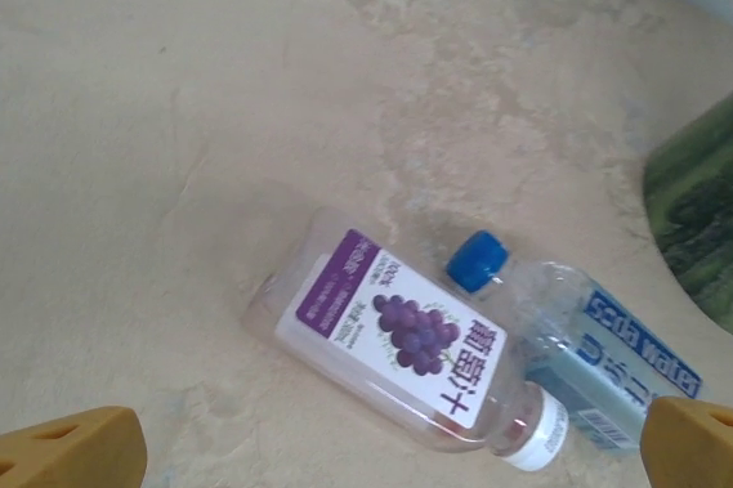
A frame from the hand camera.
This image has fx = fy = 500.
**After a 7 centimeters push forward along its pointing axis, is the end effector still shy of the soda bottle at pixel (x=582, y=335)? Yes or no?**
Yes.

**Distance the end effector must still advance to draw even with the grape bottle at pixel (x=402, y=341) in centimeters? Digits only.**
11.2

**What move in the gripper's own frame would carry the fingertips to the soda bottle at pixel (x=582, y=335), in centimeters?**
right 9.7, down 8.0 and forward 13.5

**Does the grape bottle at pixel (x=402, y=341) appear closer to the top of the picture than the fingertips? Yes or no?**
Yes.

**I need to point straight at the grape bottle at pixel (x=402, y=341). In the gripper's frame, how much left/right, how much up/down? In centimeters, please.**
right 0.7 and down 6.6

